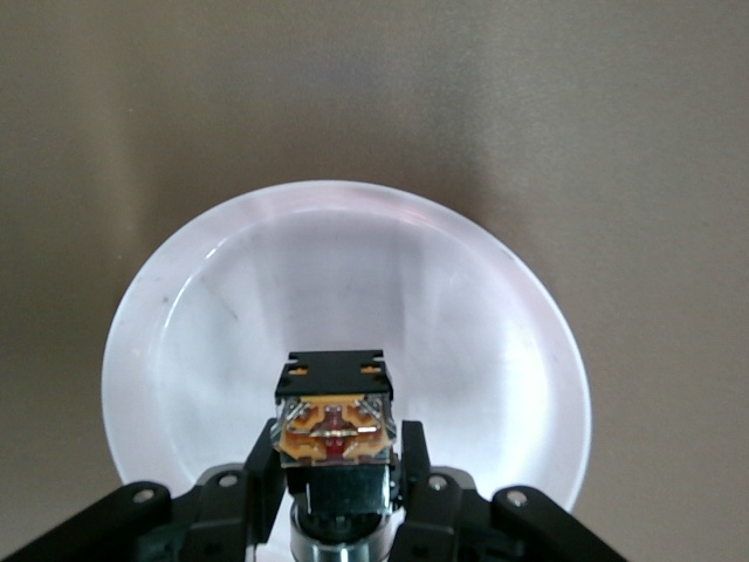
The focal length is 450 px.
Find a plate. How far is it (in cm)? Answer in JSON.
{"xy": [302, 266], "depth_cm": 17.1}
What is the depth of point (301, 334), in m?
0.18
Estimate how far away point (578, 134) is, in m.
0.15
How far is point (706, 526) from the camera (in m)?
0.19
